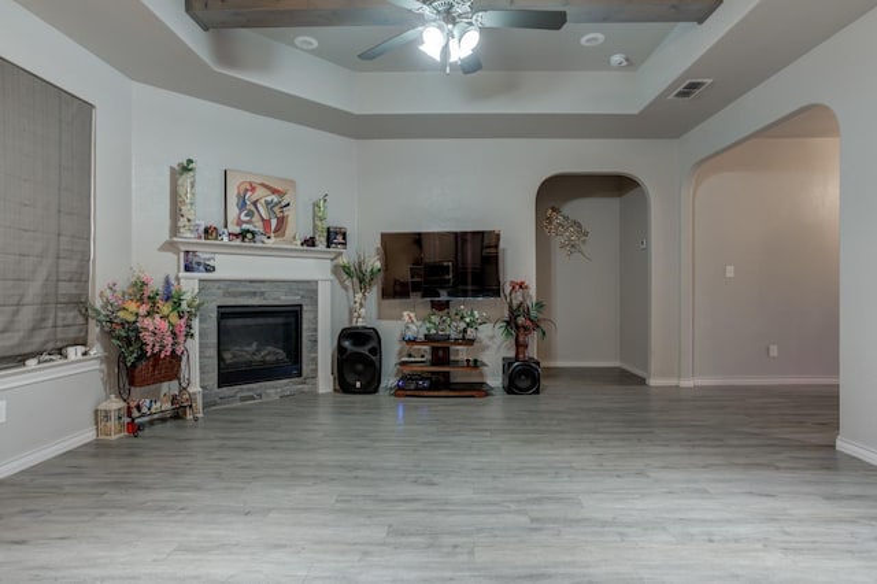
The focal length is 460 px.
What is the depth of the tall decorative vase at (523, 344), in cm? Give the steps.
Edges: (523, 328), (520, 360)
Actual span ≈ 32.4 cm
Span in pixels = sqrt((523 - 520)^2 + (360 - 328)^2) = 32 px
Depth = focal length * actual span / span in pixels = 460 * 32.4 / 32 = 465.8 cm
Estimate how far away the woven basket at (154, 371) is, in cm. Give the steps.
Edges: (127, 376), (181, 365)
Actual span ≈ 40.3 cm
Span in pixels = sqrt((181 - 127)^2 + (376 - 365)^2) = 55 px
Depth = focal length * actual span / span in pixels = 460 * 40.3 / 55 = 337.1 cm
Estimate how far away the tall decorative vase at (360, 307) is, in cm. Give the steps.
Edges: (362, 293), (357, 325)
Actual span ≈ 34.0 cm
Span in pixels = sqrt((362 - 357)^2 + (325 - 293)^2) = 32 px
Depth = focal length * actual span / span in pixels = 460 * 34.0 / 32 = 488.8 cm
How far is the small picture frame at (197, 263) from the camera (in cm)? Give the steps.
Edges: (182, 261), (215, 262)
Actual span ≈ 28.6 cm
Span in pixels = sqrt((215 - 182)^2 + (262 - 261)^2) = 33 px
Depth = focal length * actual span / span in pixels = 460 * 28.6 / 33 = 398.7 cm
